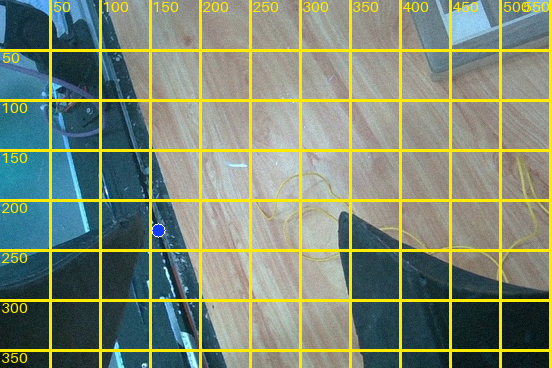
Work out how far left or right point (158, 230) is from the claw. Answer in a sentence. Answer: For the fingers to line up with point (158, 230), the hand should shift 12.4 centimetres left.
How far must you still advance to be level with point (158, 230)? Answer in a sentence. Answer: The forward distance from the fingertips along the approach axis to point (158, 230) is 16.3 centimetres.
